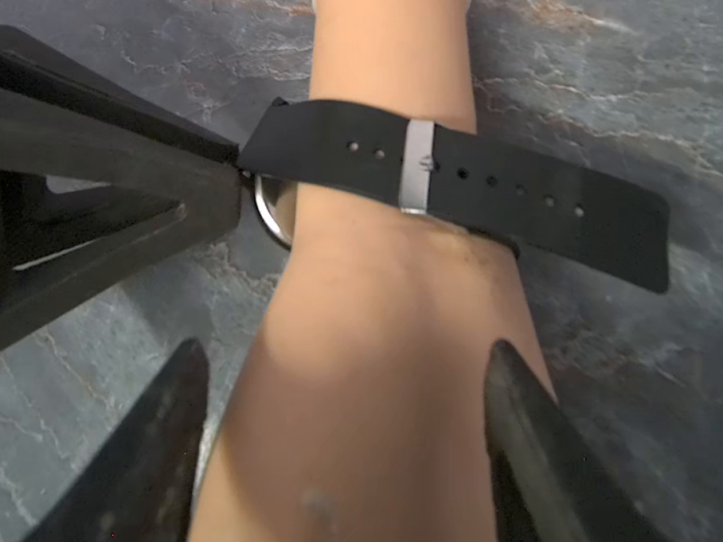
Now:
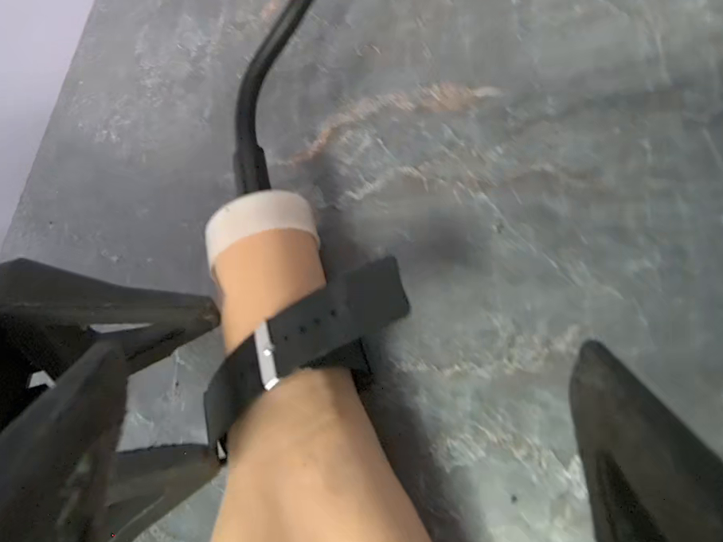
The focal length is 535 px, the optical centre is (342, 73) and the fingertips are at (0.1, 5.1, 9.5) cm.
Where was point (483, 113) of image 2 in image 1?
[599, 48]
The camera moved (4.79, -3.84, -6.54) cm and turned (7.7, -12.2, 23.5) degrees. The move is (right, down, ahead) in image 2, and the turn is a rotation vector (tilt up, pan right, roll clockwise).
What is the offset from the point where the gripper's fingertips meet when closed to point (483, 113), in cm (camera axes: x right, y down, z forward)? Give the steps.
Same point in image 1: (599, 48)
Lens distortion: small
Without the rotation = (599, 48) rotated by (-7.7, 12.2, -23.5) degrees = (729, -18)
Disparity in x = 729 - 483 = 246 px
Pixels from centre = 729 - 342 = 387 px
Depth = (focal length * move right - pixels from centre * move ahead) / disparity = (535 * 4.79 - 387 * (-6.54)) / 246 = (2562.65 - (-2530.98)) / 246 = 5093.63 / 246 = 20.7 cm
Right of the camera: about 5.5 cm
Down from the camera: about 1.4 cm
From the fingertips = (right, down, depth) - fingertips = (5.5, 1.4, 20.7) - (0.1, 5.1, 9.5) = (5.4, -3.7, 11.2) cm
Would the fingertips close on that exact spot? no
